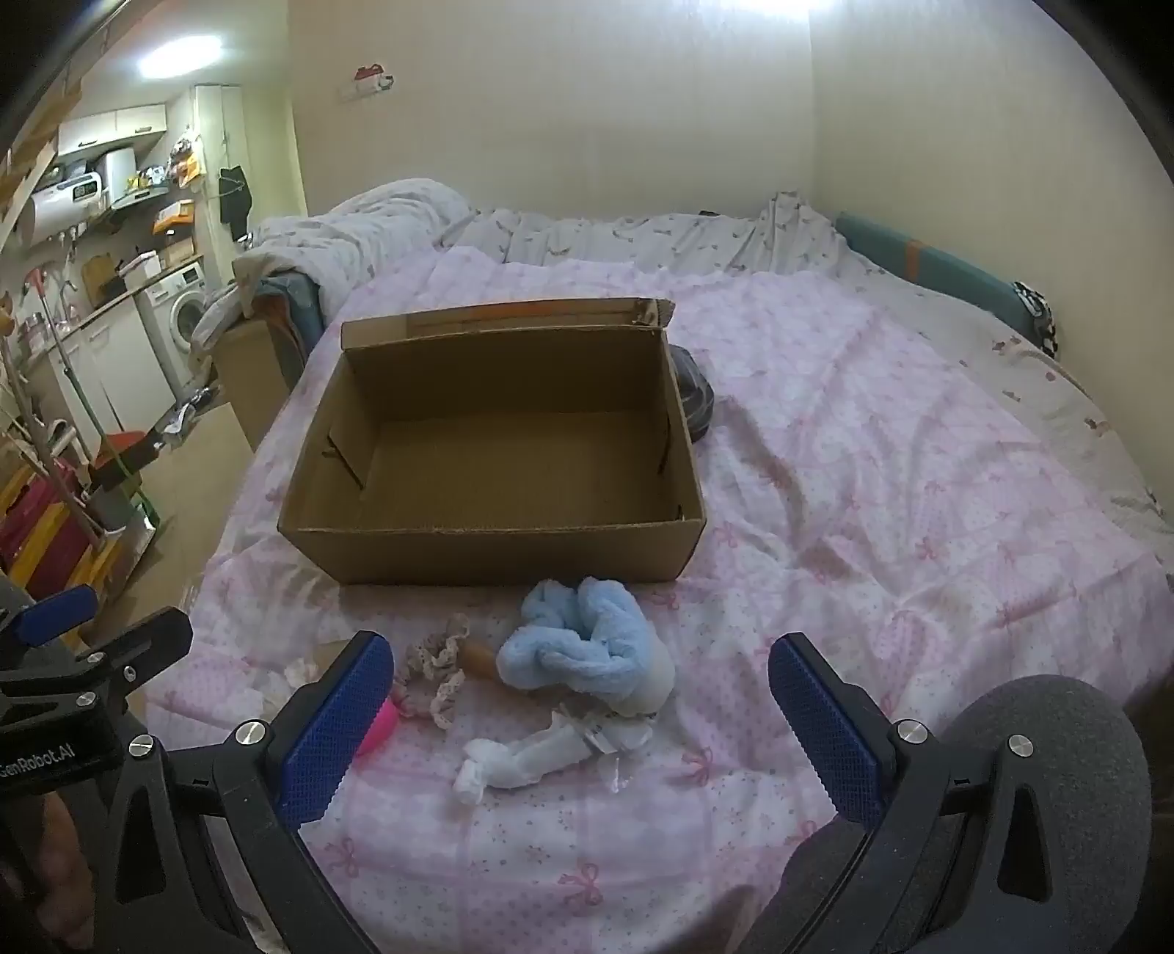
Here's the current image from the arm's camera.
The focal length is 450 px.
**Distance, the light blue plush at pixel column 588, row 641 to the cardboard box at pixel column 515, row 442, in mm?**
235

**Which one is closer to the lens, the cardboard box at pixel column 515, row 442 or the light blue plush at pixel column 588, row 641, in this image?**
light blue plush

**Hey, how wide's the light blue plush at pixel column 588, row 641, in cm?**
7.4

